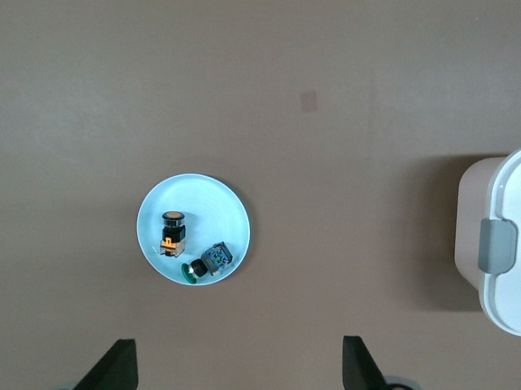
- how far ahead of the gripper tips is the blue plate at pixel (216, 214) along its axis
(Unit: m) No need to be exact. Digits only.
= 0.41
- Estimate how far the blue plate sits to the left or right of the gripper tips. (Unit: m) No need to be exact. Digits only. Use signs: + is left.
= +0.07
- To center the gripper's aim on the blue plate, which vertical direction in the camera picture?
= up
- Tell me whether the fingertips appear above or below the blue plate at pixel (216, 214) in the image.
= below
